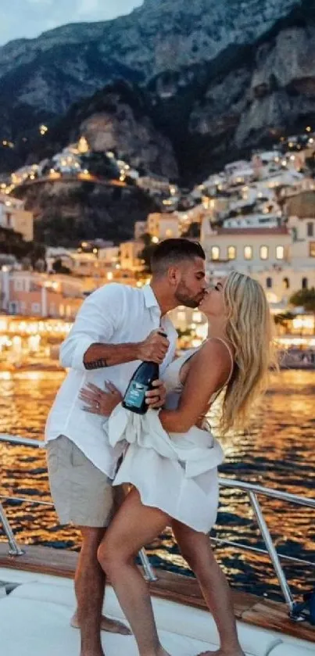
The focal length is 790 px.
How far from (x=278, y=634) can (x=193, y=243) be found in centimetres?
115

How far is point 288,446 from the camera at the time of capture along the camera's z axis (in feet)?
63.8

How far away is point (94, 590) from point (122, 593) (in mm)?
178

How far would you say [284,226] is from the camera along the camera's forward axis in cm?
5881

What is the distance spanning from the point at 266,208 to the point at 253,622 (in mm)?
70286

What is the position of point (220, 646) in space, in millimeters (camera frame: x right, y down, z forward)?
(166, 835, 2074)

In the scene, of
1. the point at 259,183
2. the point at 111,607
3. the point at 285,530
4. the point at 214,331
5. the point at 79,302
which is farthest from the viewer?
the point at 259,183

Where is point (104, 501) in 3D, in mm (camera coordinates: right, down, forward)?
(-137, 446, 2031)

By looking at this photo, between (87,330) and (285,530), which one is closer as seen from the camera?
(87,330)

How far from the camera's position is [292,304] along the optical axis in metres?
50.7

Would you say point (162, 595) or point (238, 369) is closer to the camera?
point (238, 369)

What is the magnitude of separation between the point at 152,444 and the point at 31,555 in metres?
1.10

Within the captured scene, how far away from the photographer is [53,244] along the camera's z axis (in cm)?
7994

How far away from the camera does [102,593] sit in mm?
2143

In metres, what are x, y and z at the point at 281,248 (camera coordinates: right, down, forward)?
(8.72, -5.59, 55.44)

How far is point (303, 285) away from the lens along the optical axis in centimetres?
5303

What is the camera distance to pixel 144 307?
6.86 ft

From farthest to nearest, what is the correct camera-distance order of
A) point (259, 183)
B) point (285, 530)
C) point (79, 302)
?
point (259, 183), point (79, 302), point (285, 530)

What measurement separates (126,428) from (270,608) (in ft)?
2.87

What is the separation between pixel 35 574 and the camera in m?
2.68

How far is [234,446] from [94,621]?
58.1ft

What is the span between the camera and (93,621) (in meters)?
2.09
